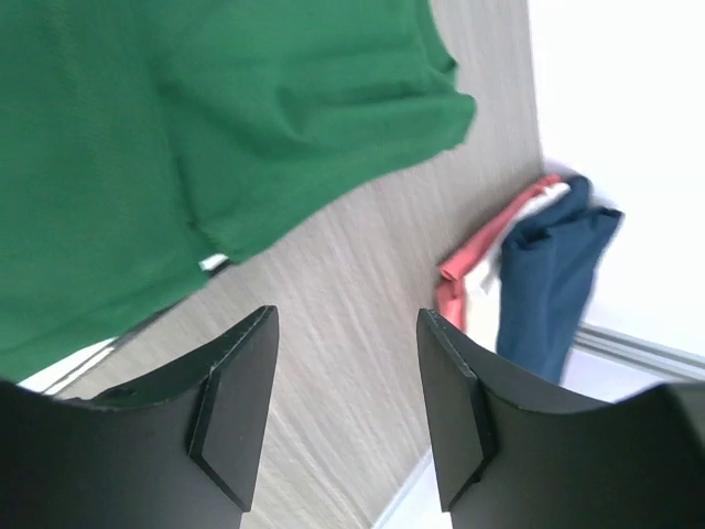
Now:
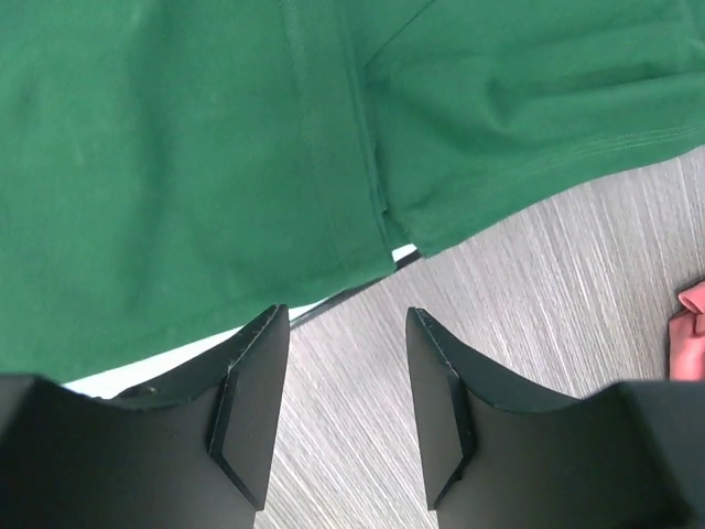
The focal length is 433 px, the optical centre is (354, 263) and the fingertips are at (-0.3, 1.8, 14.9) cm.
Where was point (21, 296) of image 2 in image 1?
out of view
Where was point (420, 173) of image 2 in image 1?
[221, 180]
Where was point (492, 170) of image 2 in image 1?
[290, 175]
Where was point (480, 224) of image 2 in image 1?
[285, 227]
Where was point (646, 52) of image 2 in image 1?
[401, 73]
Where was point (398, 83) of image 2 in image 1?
[190, 87]
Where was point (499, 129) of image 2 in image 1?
[294, 136]
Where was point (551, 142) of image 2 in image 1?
[338, 148]
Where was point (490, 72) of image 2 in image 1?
[280, 81]
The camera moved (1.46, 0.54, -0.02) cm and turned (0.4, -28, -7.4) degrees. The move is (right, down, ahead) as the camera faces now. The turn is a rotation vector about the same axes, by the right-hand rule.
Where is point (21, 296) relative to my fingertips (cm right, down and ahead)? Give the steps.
Same point in image 1: out of view, so can't triangulate
Depth by eye ≈ 19.5 cm
Right of the camera ≈ -15.2 cm
Down from the camera ≈ 1.5 cm
Offset = (right, down, depth) - fingertips = (-15.2, 1.5, 19.5) - (-0.3, 1.8, 14.9) = (-14.9, -0.3, 4.6) cm
Is that point where the fingertips would close? no
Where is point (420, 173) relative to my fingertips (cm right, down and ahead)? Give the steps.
Same point in image 1: (221, 180)
Lens distortion: small
Without the rotation = (221, 180) rotated by (-0.4, 28, 7.4) degrees = (448, 183)
Parallax in x = 448 - 420 = 28 px
Pixels from centre = 448 - 354 = 94 px
Depth = (focal length · move right - pixels from centre · move ahead) / parallax = (433 · 1.46 - 94 · (-0.02)) / 28 = (632.18 - (-1.88)) / 28 = 634.06 / 28 = 22.6 cm
Right of the camera = (x - centre x) · depth / focal length = (420 - 354) · 22.6 / 433 = 3.4 cm
Down from the camera = (y - centre y) · depth / focal length = (173 - 263) · 22.6 / 433 = -4.7 cm
Offset = (right, down, depth) - fingertips = (3.4, -4.7, 22.6) - (-0.3, 1.8, 14.9) = (3.7, -6.5, 7.7) cm
Is that point where the fingertips would close? no
